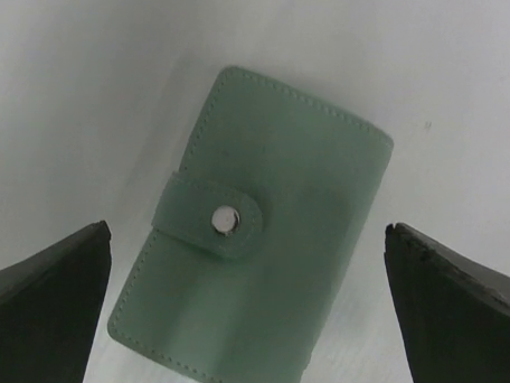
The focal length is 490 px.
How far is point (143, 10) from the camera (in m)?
0.20
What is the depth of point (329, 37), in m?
0.20
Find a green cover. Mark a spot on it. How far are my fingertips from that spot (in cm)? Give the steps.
Where the fingertips would meet: pixel (242, 223), depth ≈ 15.0 cm
Green cover: pixel (225, 298), depth ≈ 16.0 cm
Ahead = object depth - fingertip depth = 16.0 - 15.0 = 1.0 cm
Right of the fingertips ≈ -0.6 cm
Down from the fingertips ≈ 2.6 cm
Straight-line distance = √(ahead² + right² + down²) = √(1.0² + (-0.6)² + 2.6²) = 2.8 cm
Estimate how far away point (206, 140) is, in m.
0.17
